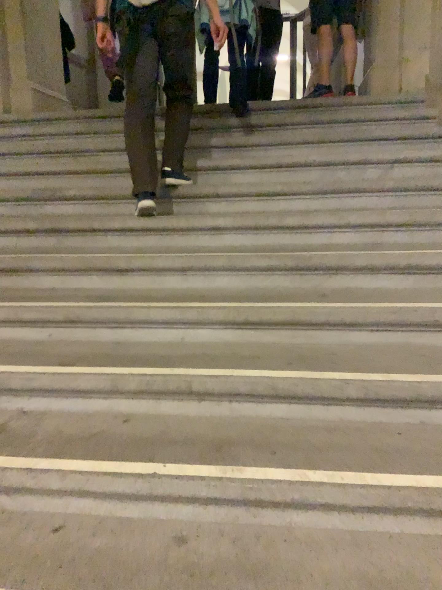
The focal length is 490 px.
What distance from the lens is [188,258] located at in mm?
2260

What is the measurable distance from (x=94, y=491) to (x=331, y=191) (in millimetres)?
1905

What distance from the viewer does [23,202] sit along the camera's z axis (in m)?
2.73

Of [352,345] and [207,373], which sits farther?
[352,345]

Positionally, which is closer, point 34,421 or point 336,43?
point 34,421

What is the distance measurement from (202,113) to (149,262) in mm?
1778

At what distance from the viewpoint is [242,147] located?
3.09m

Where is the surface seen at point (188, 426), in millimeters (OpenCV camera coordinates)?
(-98, 432, 1545)

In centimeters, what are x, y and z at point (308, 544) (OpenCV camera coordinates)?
(22, 64, 125)

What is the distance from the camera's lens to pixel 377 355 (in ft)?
5.59

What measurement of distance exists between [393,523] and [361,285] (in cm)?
93

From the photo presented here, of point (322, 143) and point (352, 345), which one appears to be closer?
point (352, 345)

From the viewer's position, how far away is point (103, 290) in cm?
210

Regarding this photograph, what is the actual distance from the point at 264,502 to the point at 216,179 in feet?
6.44

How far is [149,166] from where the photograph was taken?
262 cm

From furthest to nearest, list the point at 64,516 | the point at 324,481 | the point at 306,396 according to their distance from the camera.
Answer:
the point at 306,396, the point at 64,516, the point at 324,481

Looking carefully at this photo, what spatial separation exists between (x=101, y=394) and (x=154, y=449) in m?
0.33

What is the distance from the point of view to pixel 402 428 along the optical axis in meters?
1.49

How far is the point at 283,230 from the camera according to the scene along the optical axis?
238cm

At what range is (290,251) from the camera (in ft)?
7.32

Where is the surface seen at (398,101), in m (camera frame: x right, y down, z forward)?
(1.30, -1.36, 3.60)

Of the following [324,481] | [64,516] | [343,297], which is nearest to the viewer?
[324,481]

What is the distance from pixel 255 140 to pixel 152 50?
35.6 inches
